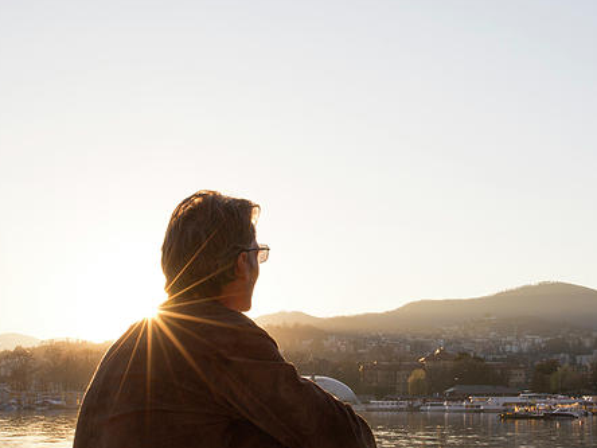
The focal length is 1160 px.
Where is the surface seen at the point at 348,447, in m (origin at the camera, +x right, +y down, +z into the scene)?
(0.15, 0.65, 3.34)

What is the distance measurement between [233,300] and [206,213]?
0.28 metres

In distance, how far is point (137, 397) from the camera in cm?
343

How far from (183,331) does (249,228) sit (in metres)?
0.42

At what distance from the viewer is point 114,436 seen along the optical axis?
3.43 m

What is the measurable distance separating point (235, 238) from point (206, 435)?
616 mm

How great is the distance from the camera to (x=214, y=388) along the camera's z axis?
3.31 m

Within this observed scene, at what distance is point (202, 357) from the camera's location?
334 cm

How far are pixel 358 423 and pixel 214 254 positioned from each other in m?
0.68

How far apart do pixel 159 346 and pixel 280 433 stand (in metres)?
0.46

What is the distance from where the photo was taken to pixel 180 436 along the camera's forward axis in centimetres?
337

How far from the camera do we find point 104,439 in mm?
3443

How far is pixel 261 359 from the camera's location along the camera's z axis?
330 cm

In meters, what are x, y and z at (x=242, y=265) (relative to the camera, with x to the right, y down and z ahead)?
(-0.17, 0.13, 3.59)

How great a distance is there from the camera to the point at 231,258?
11.7 feet

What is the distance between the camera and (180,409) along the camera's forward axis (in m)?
3.37

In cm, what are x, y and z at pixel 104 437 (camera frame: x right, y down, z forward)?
(-58, 64, 344)
